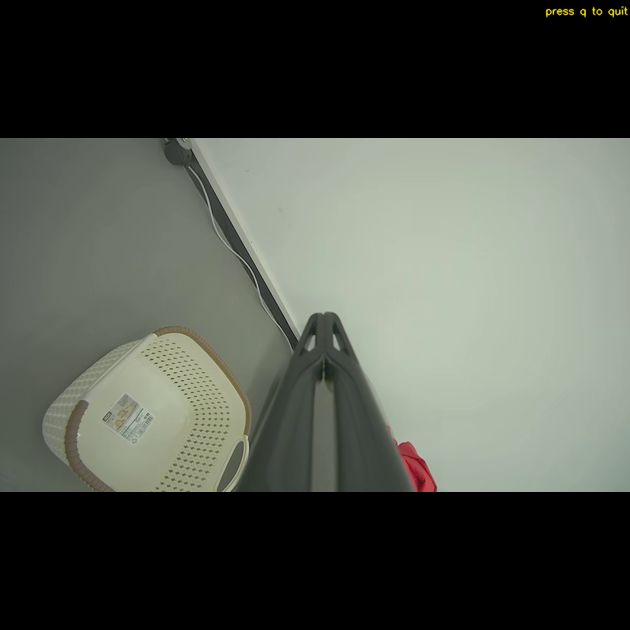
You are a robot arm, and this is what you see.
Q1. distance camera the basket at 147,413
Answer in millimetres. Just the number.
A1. 398

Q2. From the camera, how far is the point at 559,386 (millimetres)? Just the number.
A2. 710

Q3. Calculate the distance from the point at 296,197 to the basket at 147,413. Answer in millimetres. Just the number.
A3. 521

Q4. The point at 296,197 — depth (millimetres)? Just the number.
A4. 554

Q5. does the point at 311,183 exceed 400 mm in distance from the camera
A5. Yes.

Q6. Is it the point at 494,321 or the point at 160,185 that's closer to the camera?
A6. point at 160,185

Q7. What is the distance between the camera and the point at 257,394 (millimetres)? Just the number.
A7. 665

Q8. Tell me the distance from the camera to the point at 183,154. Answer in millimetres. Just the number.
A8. 518

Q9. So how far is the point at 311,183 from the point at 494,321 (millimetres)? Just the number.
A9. 617

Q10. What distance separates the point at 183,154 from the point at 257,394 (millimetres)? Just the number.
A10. 613

